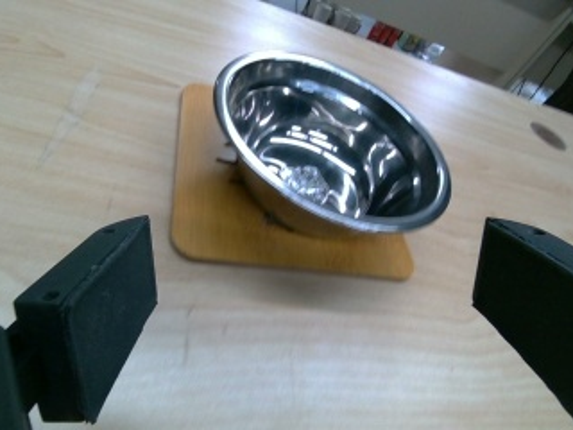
1. Identify the one closer to the camera: the mat at x=210, y=219 or the bowl at x=332, y=149.
mat
2. Identify the one closer to the camera: the spot at x=500, y=362 or the spot at x=332, y=411.
spot at x=332, y=411
3. Identify the one closer to the camera: the spot at x=466, y=411 or the spot at x=441, y=34.
spot at x=466, y=411
4. Identify the one closer to the camera: the spot at x=473, y=369 or the spot at x=552, y=219.
spot at x=473, y=369
5. What distance is the spot at x=326, y=144 from the camera at? Answer in millimetres. Leave out the unit.
259
